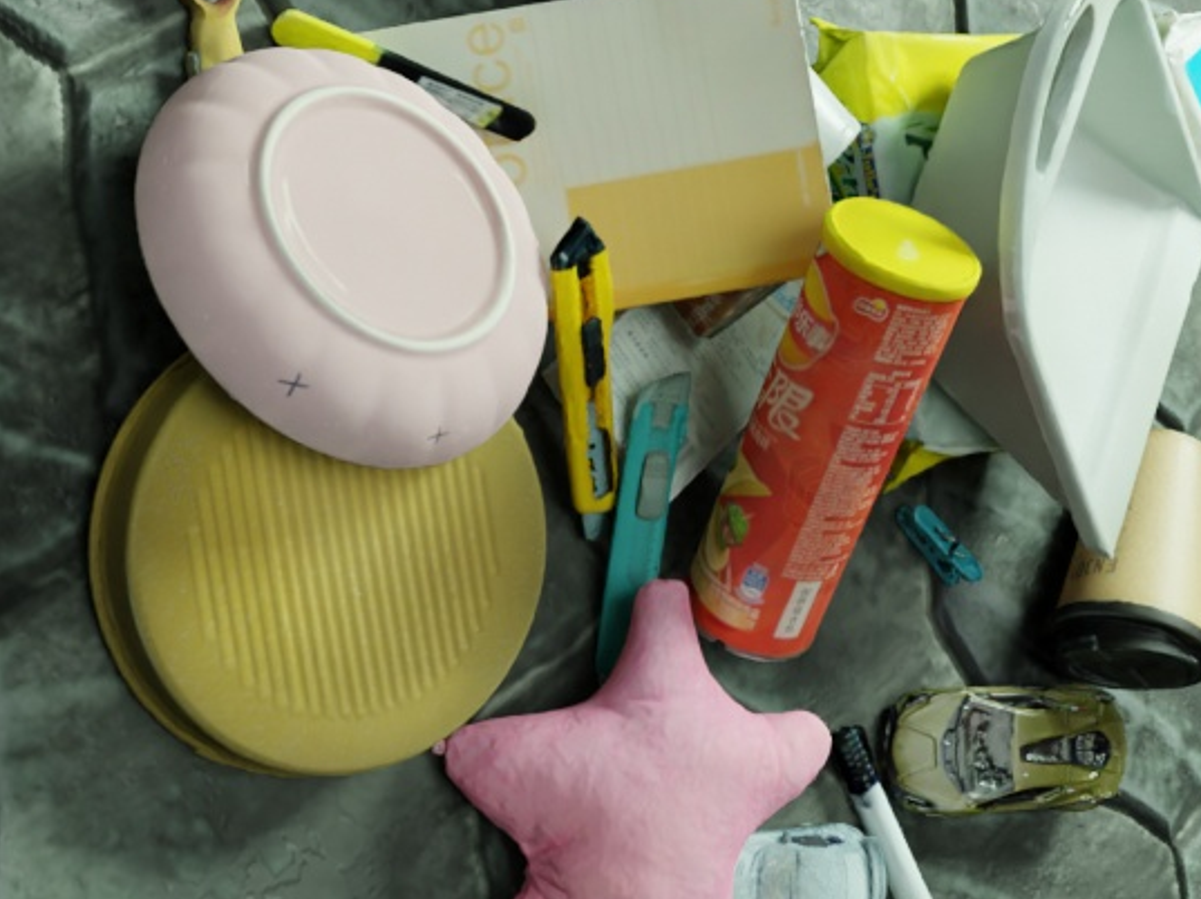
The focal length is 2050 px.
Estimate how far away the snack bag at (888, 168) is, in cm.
108.5
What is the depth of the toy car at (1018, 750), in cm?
108.1
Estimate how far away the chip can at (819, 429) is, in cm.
93.2
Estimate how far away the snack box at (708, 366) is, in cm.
100.6
